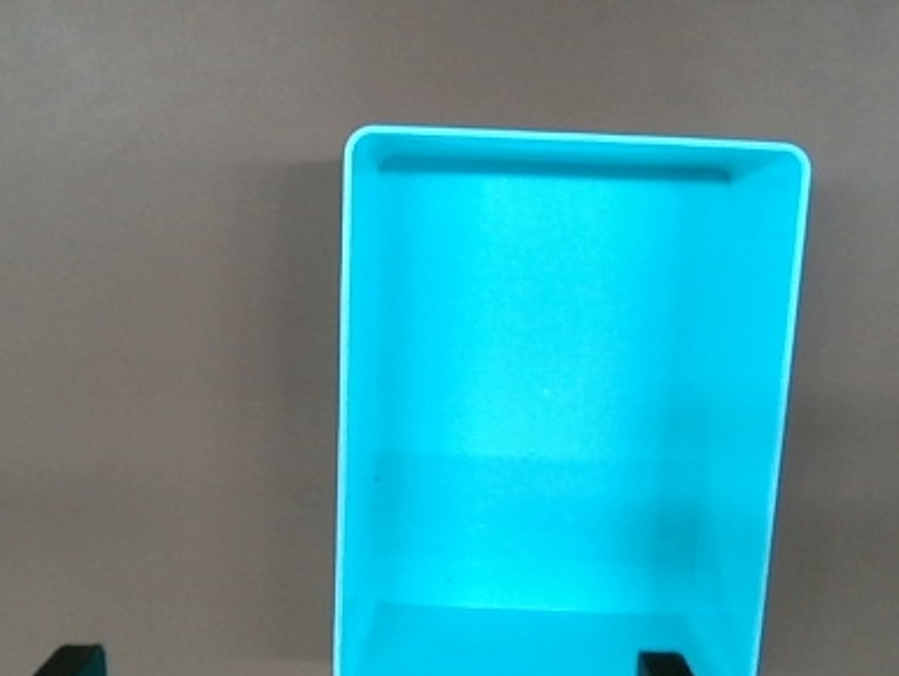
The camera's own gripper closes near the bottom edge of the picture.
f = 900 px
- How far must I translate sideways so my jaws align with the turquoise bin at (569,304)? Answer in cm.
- Right 9.7 centimetres
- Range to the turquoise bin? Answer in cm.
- About 56.7 centimetres
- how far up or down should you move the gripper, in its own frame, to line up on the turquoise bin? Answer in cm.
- Up 3.6 centimetres
